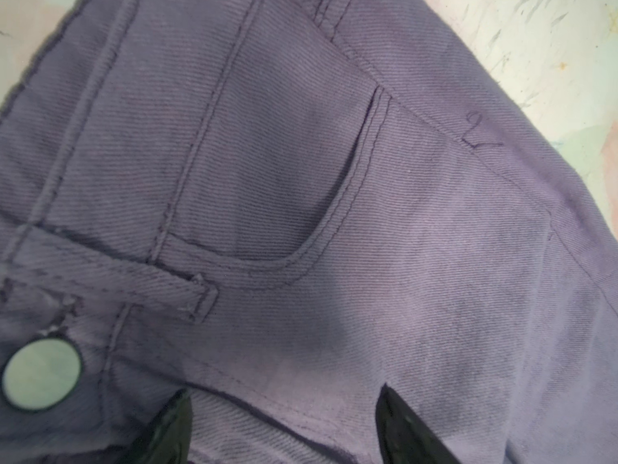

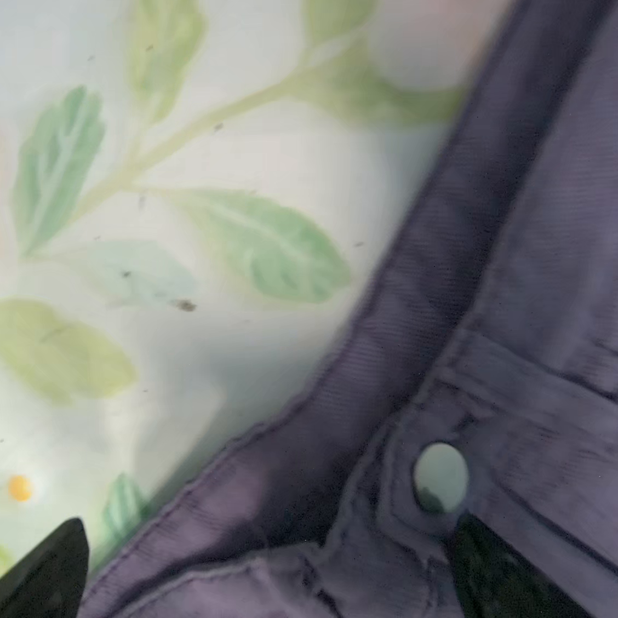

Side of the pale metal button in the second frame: right.
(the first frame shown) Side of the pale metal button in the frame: left.
